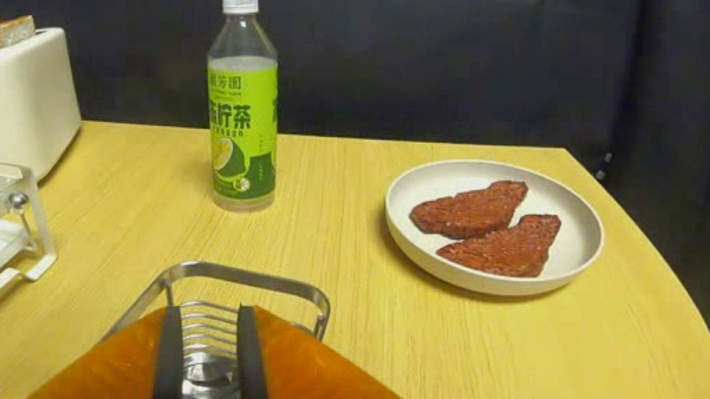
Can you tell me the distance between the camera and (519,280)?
0.31 meters

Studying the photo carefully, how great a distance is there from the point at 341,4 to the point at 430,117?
0.24 meters

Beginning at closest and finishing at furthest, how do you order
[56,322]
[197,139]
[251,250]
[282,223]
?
[56,322] → [251,250] → [282,223] → [197,139]

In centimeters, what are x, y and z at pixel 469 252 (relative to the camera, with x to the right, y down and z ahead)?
(9.3, 5.0, 35.4)

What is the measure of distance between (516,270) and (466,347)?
0.273 ft

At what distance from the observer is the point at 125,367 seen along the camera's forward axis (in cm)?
10.0

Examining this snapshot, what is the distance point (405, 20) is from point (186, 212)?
0.44 meters

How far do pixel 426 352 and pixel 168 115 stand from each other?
56.0 centimetres

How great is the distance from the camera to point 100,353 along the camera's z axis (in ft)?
0.34

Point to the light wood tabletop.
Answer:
(566, 388)

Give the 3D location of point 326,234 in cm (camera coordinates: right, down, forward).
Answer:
(-2.3, 3.5, 39.3)

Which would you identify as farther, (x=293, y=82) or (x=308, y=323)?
(x=293, y=82)

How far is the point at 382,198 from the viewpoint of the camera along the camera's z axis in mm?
455

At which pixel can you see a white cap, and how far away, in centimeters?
(241, 4), 31.9 centimeters

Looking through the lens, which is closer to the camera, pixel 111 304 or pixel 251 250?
pixel 111 304

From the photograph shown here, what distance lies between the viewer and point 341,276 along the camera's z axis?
13.53 inches

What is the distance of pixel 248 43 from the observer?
0.34 meters

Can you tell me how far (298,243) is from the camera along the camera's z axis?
37.8cm

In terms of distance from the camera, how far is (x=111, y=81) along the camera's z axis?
0.60 m
